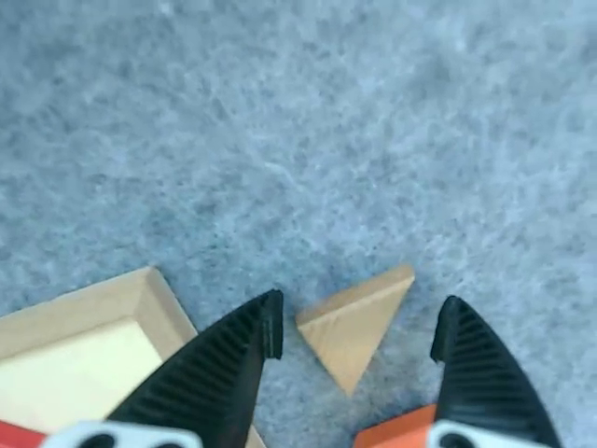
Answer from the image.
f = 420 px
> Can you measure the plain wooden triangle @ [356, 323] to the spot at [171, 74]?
3 in
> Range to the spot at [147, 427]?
3 in
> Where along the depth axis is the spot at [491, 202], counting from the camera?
4 in
